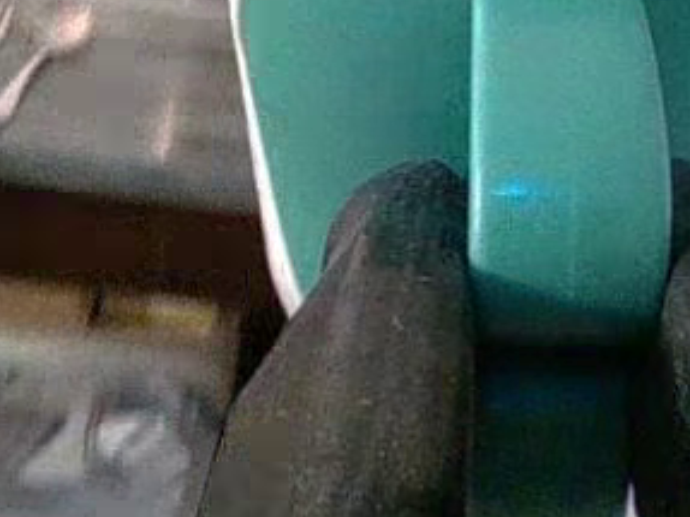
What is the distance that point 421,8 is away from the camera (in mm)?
91

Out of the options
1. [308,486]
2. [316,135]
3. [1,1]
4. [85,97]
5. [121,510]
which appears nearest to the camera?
[308,486]

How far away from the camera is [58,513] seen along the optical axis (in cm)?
93.0

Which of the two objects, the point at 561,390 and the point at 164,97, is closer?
the point at 561,390

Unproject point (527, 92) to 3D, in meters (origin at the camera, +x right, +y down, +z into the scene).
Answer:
(0.014, -0.013, 0.073)

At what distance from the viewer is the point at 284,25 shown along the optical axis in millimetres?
105

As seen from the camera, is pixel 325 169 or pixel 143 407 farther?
pixel 143 407

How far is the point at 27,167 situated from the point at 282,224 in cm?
39.3

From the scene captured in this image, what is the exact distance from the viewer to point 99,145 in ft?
1.662

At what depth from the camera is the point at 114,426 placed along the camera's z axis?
995 mm

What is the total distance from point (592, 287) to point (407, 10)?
0.119 feet

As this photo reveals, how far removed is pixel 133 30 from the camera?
27.07 inches

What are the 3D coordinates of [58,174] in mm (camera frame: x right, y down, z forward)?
(-139, -43, 490)

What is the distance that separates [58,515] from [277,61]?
88.9 centimetres

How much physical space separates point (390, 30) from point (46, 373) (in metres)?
1.030

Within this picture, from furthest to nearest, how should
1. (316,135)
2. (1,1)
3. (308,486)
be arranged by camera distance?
(1,1), (316,135), (308,486)

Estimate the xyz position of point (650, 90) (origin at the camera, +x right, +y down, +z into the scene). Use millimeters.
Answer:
(24, -13, 73)

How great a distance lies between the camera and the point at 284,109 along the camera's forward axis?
0.113m

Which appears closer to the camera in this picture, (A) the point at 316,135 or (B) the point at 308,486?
(B) the point at 308,486

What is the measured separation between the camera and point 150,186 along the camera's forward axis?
495mm

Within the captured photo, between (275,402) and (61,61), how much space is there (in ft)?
1.889

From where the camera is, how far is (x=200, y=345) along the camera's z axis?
1130mm
